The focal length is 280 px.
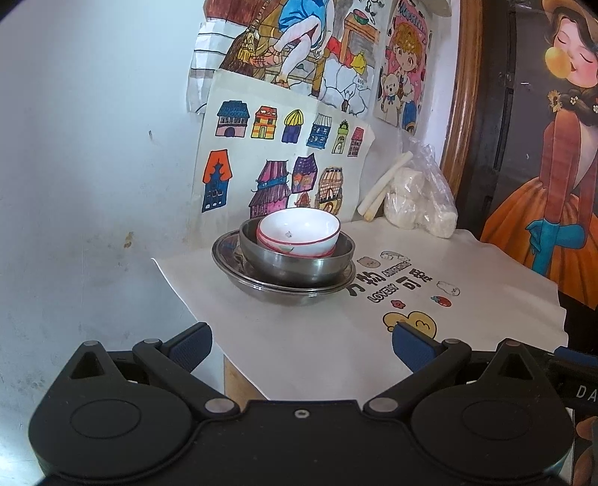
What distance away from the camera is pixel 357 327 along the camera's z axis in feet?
0.888

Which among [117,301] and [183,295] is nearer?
[183,295]

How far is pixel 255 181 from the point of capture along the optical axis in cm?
38.6

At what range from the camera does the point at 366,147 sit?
54.7 centimetres

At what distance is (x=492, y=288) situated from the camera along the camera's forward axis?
42.0cm

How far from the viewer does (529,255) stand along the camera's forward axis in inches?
30.25

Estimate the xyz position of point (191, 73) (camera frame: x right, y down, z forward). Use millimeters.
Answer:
(-124, -207, 247)

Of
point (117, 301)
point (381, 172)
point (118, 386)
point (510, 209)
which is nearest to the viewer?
point (118, 386)

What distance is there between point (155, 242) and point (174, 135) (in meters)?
0.129

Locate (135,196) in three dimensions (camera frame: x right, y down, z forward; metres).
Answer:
(-0.187, -0.069, 0.268)

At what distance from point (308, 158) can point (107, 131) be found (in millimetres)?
311

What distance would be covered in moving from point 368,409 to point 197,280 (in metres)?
0.268

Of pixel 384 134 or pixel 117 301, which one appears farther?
pixel 384 134

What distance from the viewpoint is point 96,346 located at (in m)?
0.078

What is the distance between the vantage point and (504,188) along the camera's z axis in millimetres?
787

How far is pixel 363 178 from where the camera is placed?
590mm
